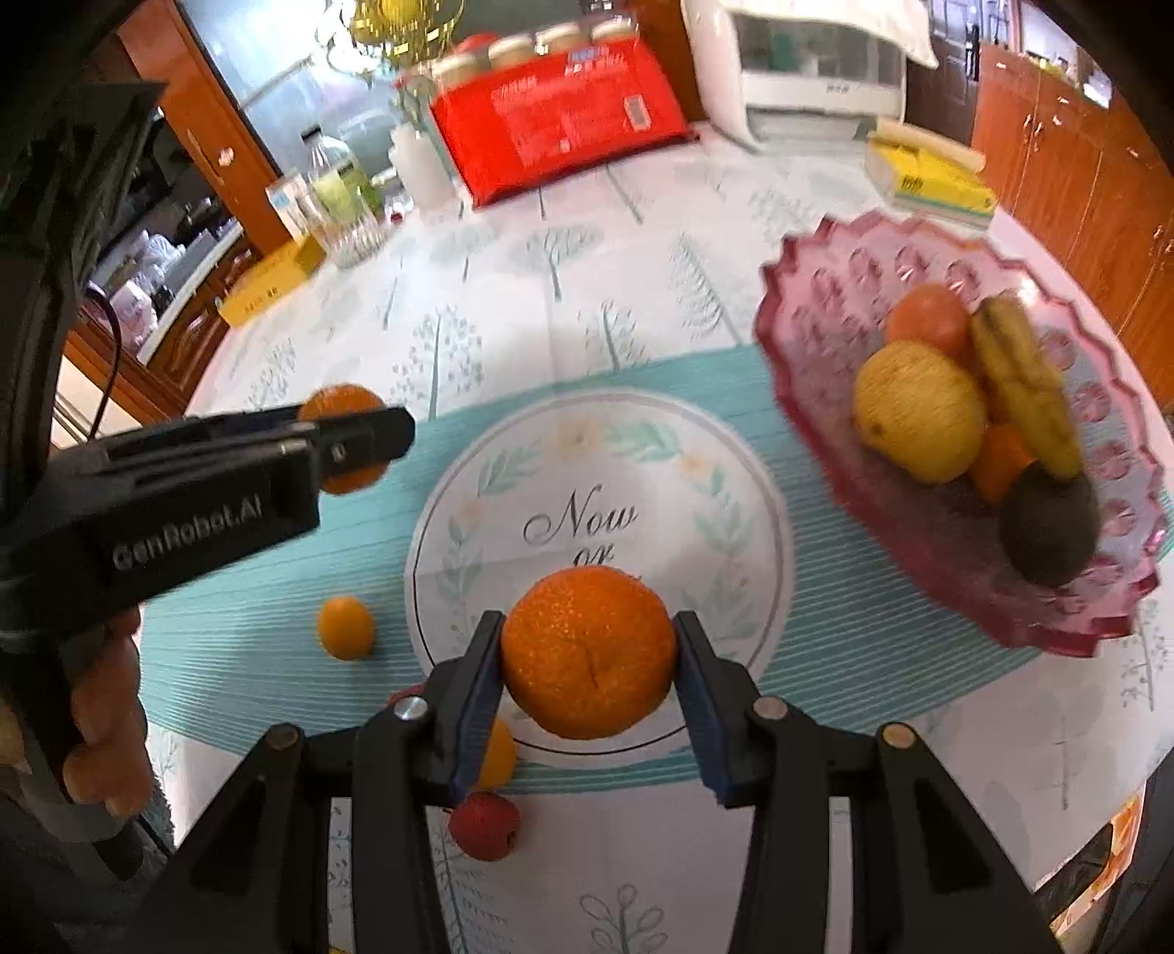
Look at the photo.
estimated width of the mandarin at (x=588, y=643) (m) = 0.043
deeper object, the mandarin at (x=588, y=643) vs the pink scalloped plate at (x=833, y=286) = pink scalloped plate
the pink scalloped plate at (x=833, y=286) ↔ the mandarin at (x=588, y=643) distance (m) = 0.241
